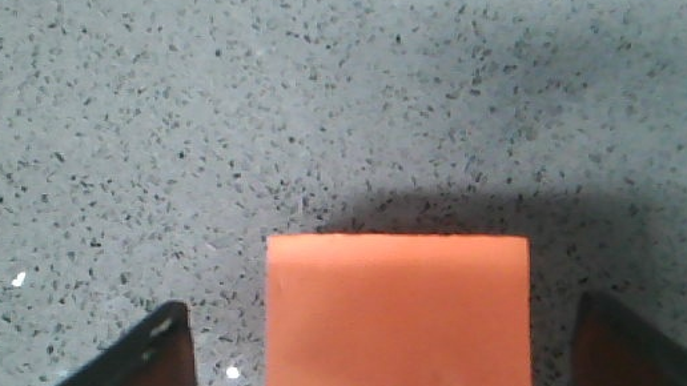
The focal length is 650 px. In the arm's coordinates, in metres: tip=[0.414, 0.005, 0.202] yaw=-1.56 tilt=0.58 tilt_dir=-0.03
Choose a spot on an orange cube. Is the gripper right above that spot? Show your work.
Orange cube: pixel (398, 366)
Where the gripper would land: (394, 341)
Offset right in the picture ≈ 0.001 m
Offset up in the picture ≈ -0.005 m
Picture right, in the arm's axes = (cos(yaw), sin(yaw)) = (cos(-1.56), sin(-1.56)) = (0.011, -1.000)
Picture up, in the arm's axes = (-sin(yaw), cos(yaw)) = (1.000, 0.011)
Move = offset right * picture right + offset up * picture up = 0.001 * (0.011, -1.000) + (-0.005) * (1.000, 0.011) = (-0.005, -0.001) m
New position = tip + move = (0.414, 0.005) + (-0.005, -0.001) = (0.409, 0.004) m
Distance to move = sqrt((-0.005)^2 + (-0.001)^2) = 0.005 m
Lined up (within 0.02 m)? 0.005 < 0.02, so yes
